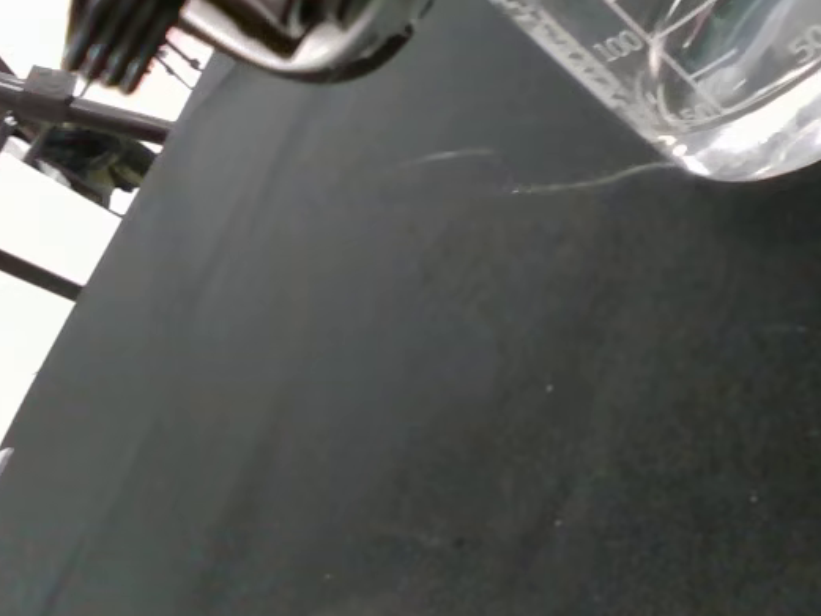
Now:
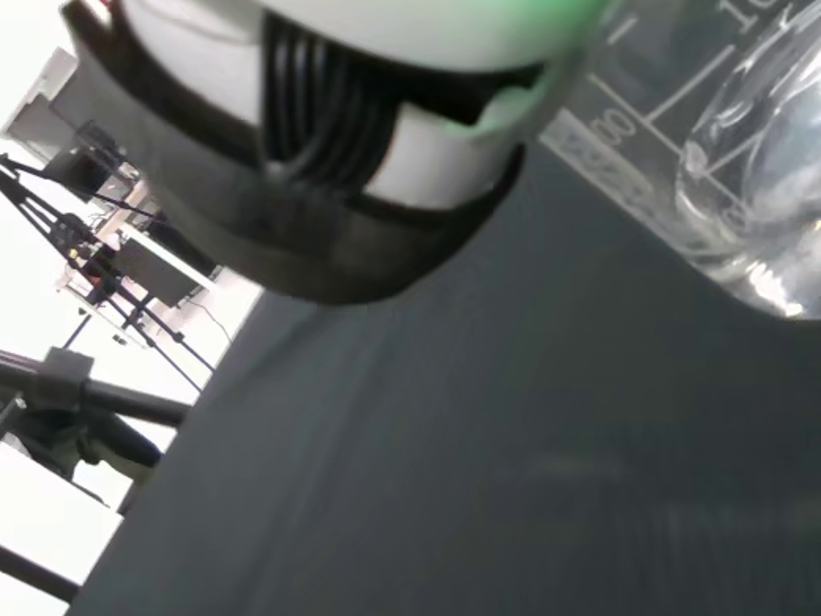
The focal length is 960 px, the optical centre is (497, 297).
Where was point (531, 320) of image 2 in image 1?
[446, 23]
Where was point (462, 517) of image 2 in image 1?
[368, 210]
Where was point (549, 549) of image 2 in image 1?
[426, 232]
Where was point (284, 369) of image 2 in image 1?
[248, 84]
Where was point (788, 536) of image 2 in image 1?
[594, 207]
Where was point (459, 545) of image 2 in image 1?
[362, 235]
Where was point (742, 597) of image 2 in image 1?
[552, 260]
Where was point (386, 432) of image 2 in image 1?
[321, 139]
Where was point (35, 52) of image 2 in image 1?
out of view
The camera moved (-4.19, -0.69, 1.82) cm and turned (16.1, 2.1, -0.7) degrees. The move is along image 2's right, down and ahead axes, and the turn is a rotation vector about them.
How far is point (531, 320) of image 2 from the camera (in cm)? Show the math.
Match in image 1: (446, 23)
Lens distortion: small
Corrected for the turn = (446, 23) rotated by (-16.1, -2.1, 0.7) degrees = (415, 299)
Disparity in x = 415 - 531 = -116 px
Pixels from centre = 415 - 497 = -82 px
Depth = (focal length * move right - pixels from centre * move ahead) / disparity = (960 * (-4.19) - (-82) * 1.82) / (-116) = (-4022.4 - (-149.24)) / (-116) = -3873.16 / (-116) = 33.4 cm
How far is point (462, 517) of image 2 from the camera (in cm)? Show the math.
Match in image 1: (368, 210)
Lens distortion: small
Corrected for the turn = (368, 210) rotated by (-16.1, -2.1, 0.7) degrees = (329, 481)
Disparity in x = 329 - 462 = -133 px
Pixels from centre = 329 - 497 = -168 px
Depth = (focal length * move right - pixels from centre * move ahead) / disparity = (960 * (-4.19) - (-168) * 1.82) / (-133) = (-4022.4 - (-305.76)) / (-133) = -3716.64 / (-133) = 27.9 cm
